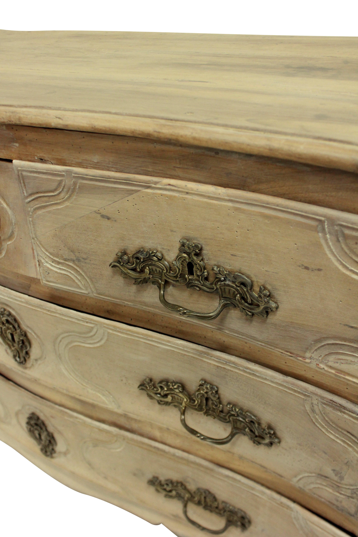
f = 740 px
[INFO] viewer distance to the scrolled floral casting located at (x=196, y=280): 78.7 centimeters
